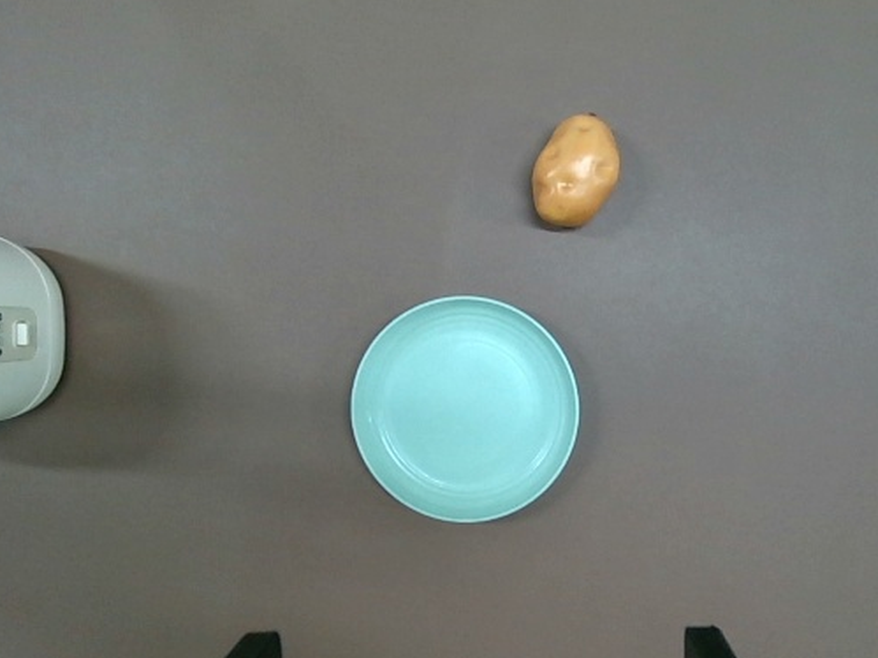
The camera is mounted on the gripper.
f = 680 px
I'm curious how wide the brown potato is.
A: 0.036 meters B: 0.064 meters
B: 0.064 meters
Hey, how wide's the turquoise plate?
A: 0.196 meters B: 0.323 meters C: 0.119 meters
A: 0.196 meters
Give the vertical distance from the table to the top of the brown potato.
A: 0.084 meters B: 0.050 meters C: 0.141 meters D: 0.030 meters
B: 0.050 meters
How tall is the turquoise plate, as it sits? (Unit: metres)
0.018 meters
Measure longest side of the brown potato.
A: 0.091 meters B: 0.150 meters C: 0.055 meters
A: 0.091 meters
